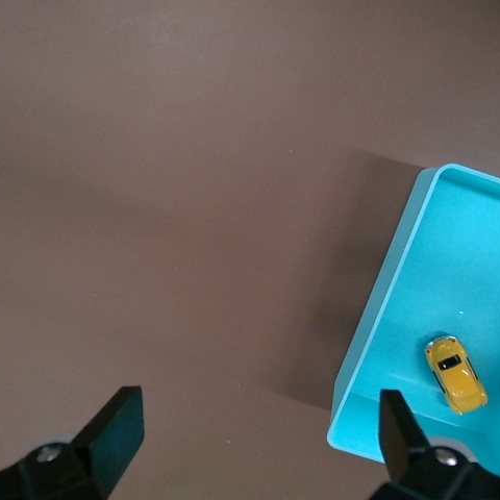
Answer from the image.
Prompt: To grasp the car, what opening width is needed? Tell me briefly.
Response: The span of the car from edge to edge is 4.3 cm.

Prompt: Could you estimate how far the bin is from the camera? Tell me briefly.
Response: From where the picture was taken, the bin is about 39.4 cm away.

